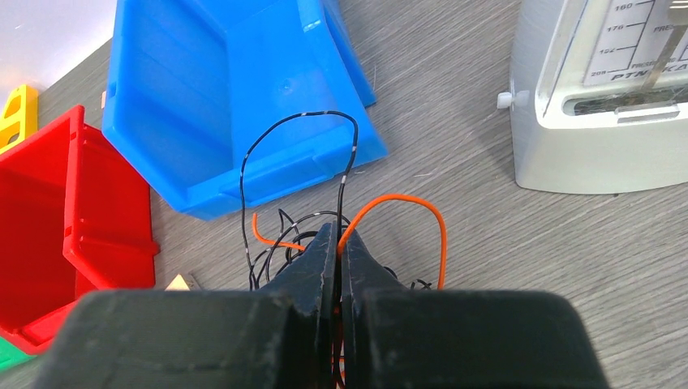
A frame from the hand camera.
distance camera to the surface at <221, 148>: 0.301 metres.
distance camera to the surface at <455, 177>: 0.234 metres.
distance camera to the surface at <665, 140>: 0.151 metres.
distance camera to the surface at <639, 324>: 0.174 metres.
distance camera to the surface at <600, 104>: 0.151 metres.
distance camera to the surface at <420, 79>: 0.268 metres.
